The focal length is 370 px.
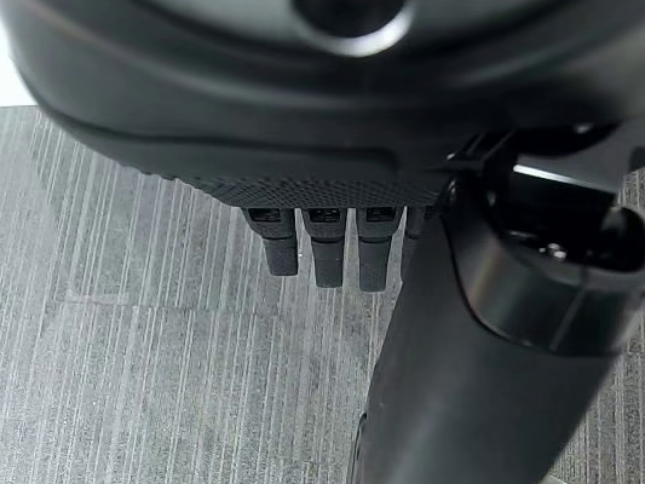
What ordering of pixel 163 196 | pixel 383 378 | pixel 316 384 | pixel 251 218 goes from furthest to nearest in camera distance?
pixel 163 196, pixel 316 384, pixel 251 218, pixel 383 378

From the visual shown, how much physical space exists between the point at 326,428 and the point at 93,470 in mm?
353

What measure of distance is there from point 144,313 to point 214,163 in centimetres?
59.3

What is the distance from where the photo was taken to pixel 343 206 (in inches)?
3.54

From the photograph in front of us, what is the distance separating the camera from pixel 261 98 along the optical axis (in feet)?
0.17

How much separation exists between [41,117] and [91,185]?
0.557 ft

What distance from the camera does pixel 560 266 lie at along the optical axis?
5.0 cm

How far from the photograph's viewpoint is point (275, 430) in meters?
0.52

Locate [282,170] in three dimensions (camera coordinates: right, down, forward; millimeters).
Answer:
(-7, -12, 66)

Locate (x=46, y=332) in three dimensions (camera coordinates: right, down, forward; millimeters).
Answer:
(-429, 143, 615)

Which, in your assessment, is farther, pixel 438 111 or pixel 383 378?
pixel 383 378

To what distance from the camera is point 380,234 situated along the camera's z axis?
0.12 m

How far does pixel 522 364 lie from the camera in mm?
56

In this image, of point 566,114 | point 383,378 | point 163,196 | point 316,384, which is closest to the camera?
point 566,114

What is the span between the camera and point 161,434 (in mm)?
548

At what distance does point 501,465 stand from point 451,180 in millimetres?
55

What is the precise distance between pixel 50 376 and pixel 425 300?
2.355ft

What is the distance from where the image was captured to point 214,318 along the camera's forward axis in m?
0.56

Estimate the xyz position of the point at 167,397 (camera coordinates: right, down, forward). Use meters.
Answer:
(-0.227, 0.231, 0.557)

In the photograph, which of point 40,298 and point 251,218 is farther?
point 40,298

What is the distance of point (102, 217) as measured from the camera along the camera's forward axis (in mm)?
633

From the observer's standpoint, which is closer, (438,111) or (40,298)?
(438,111)
